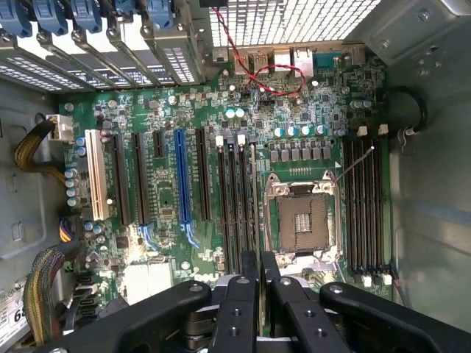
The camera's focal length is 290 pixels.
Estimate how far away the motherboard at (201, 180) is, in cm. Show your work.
Physical span ≈ 31.9 cm
Edges: (67, 186), (388, 174)
Apparent span = √((388 − 67)² + (186 − 174)²) = 321 px
Depth = focal length × physical span / apparent span = 290 × 31.9 / 321 = 28.8 cm
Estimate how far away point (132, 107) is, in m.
0.283
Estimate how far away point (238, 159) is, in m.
0.286
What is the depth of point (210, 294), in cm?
10.3
